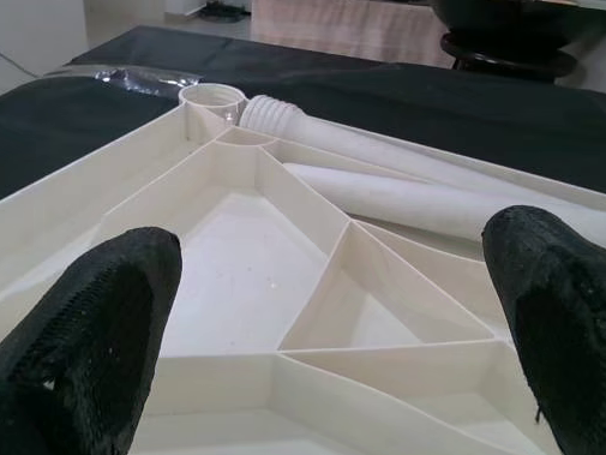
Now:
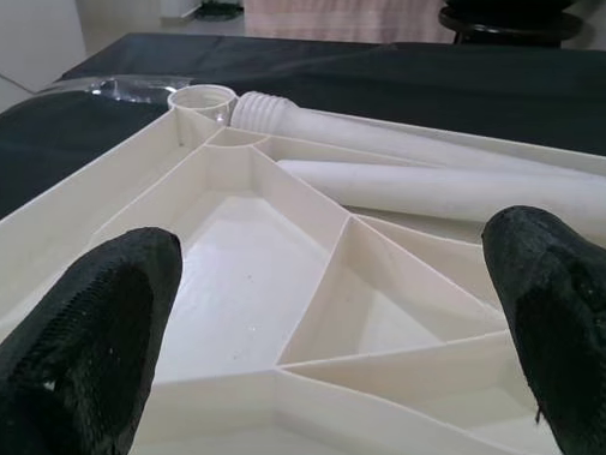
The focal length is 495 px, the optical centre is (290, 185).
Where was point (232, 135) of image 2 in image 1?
[240, 134]
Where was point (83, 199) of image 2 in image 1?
[94, 181]
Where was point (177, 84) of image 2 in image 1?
[186, 80]
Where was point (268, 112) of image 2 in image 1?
[276, 116]
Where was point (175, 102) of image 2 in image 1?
[186, 98]
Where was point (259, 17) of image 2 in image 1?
[265, 23]
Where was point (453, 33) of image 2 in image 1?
[452, 59]
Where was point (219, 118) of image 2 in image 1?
[228, 117]
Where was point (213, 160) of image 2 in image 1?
[220, 156]
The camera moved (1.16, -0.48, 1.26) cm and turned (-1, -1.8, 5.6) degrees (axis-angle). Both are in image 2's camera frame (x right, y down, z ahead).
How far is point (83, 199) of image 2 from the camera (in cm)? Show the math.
In image 1: (94, 181)
Lens distortion: small
Without the rotation = (94, 181) rotated by (1, 1.8, -5.6) degrees = (112, 191)
Shift in x = 112 - 83 = 29 px
Pixels from centre = 112 - 290 = -178 px
Depth = (focal length × move right - pixels from centre × move ahead) / shift = (495 × 1.16 - (-178) × 1.26) / 29 = (574.2 - (-224.28)) / 29 = 798.48 / 29 = 27.5 cm
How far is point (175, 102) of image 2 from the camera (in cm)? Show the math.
In image 1: (186, 98)
Lens distortion: small
Without the rotation = (186, 98) rotated by (1, 1.8, -5.6) degrees = (193, 99)
Shift in x = 193 - 175 = 18 px
Pixels from centre = 193 - 290 = -97 px
Depth = (focal length × move right - pixels from centre × move ahead) / shift = (495 × 1.16 - (-97) × 1.26) / 18 = (574.2 - (-122.22)) / 18 = 696.42 / 18 = 38.7 cm
